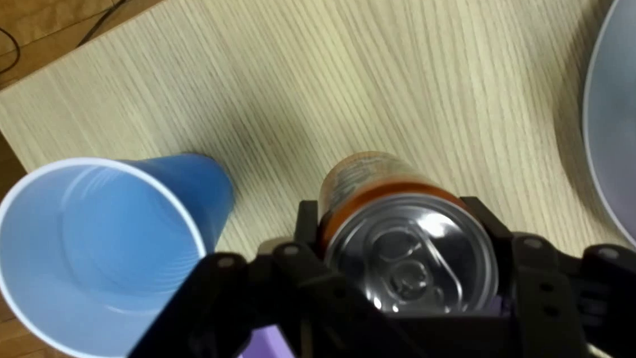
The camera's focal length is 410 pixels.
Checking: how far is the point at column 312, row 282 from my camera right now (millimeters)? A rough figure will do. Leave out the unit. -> 98
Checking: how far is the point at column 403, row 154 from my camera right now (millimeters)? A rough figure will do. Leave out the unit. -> 273
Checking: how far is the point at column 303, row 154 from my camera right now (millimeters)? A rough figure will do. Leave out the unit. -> 276
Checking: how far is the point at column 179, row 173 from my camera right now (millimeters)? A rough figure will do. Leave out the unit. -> 206
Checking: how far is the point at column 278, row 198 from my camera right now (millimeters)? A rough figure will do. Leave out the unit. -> 285
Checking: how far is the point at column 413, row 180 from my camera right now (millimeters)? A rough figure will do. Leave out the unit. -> 145
